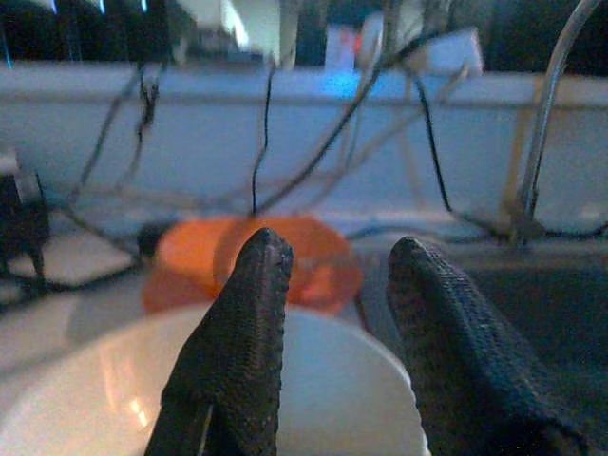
Measured from the camera, the closer of point <496, 160> and point <101, 295> is point <101, 295>.
The segment joining point <211, 79> and point <496, 160> has a length of 396 mm.
The distance from the camera to point <5, 222> comes out to 436 mm.
The distance from the camera to point <374, 151> is 522 mm.
Seen from the camera, point <85, 13> lies at a depth of 516 mm.
Point <58, 225> lies at a distance from point <374, 151> of about 432 mm.
